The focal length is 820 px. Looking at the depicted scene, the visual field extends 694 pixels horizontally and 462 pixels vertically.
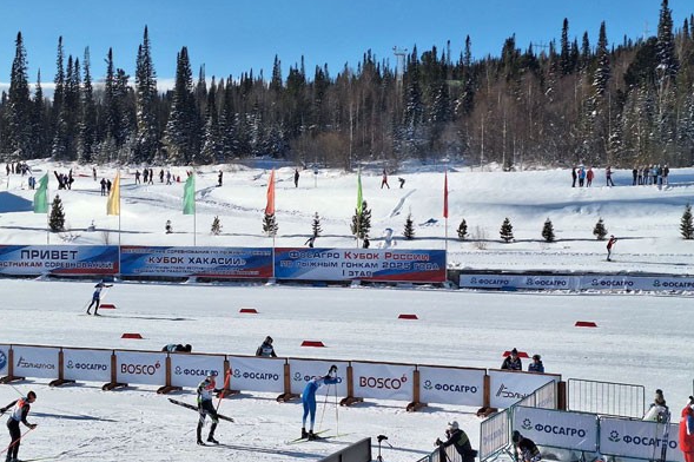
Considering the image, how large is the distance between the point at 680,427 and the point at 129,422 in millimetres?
9437

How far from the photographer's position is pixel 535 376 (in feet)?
49.7

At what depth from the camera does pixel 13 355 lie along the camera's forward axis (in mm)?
18723

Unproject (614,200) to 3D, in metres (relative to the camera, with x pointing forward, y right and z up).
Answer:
(46.90, 15.37, 1.73)

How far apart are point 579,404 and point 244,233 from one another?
31022 mm

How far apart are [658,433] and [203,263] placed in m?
24.7

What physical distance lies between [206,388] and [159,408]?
2.86 m

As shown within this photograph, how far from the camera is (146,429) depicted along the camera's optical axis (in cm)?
1460

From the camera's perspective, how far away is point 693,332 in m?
22.5

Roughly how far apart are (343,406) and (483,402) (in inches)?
108

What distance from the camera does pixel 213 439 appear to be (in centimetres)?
1377

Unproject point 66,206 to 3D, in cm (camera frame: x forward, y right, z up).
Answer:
(5522, -1869, 161)

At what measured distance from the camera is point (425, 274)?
1268 inches

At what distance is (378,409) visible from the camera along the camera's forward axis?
1591 centimetres

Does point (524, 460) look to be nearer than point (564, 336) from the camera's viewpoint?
Yes

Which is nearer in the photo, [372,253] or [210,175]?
[372,253]

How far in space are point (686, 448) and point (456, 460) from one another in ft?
10.3

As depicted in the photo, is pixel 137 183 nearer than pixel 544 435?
No

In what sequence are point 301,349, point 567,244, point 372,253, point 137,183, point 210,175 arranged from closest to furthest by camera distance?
1. point 301,349
2. point 372,253
3. point 567,244
4. point 137,183
5. point 210,175

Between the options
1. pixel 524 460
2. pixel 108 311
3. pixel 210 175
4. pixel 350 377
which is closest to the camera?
pixel 524 460

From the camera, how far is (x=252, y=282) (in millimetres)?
33836

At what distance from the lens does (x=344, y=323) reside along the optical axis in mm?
24871

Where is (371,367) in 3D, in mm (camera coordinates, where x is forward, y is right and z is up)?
(16450, 497, -2728)
